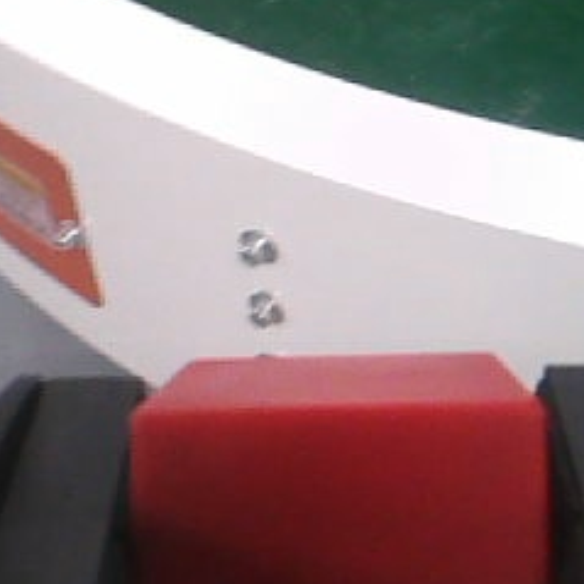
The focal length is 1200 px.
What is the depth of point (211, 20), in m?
0.639
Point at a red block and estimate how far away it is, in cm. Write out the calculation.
Position in the image: (340, 516)
Endpoints: (138, 574), (549, 570)
Apparent size = sqrt((549 - 138)^2 + (574 - 570)^2) = 411 px
Physical size: about 3.3 cm
Distance = focal length * physical size / apparent size = 1200 * 3.3 / 411 = 9.6 cm
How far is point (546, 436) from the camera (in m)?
0.098
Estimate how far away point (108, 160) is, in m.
0.578
